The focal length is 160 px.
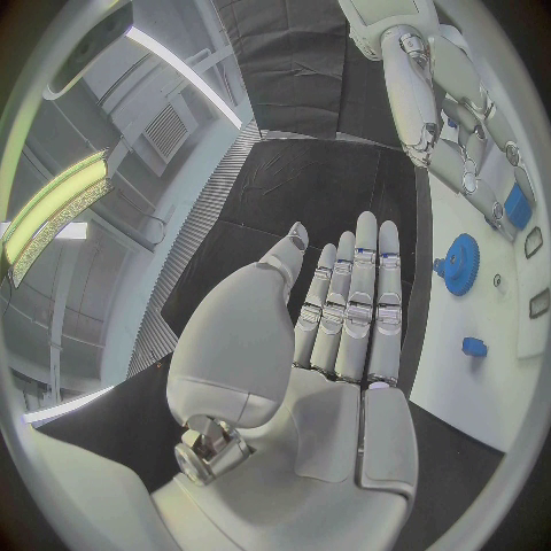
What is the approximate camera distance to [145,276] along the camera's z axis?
4.143ft

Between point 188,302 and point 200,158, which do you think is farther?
point 200,158

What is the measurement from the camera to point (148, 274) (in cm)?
125.1

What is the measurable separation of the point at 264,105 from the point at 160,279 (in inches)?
62.49

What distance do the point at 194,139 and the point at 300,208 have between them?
1.84 meters

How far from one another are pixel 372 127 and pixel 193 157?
6.275 feet

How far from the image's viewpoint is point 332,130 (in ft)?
3.35

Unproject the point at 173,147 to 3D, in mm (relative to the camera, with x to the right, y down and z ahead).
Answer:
(-1218, -1204, 1339)

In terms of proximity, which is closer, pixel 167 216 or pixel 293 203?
pixel 293 203

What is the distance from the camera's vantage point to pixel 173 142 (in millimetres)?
1319

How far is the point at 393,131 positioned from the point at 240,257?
1.34 m

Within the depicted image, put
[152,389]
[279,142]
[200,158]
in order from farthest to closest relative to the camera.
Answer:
[200,158], [279,142], [152,389]

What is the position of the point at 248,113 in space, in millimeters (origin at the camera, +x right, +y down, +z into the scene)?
(-419, -1847, 1721)

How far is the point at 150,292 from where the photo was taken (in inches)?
46.17

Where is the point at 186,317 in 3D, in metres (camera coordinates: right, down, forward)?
(-0.577, 0.208, 0.865)

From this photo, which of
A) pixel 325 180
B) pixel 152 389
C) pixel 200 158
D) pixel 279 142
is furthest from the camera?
pixel 200 158

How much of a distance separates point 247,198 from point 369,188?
2.696ft

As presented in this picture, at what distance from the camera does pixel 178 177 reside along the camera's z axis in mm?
1483

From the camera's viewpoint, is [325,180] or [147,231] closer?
[325,180]

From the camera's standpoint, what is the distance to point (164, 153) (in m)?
1.28

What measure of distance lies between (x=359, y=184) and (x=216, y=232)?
1.00m

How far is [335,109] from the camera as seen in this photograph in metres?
0.89

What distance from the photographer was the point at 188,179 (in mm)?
1468
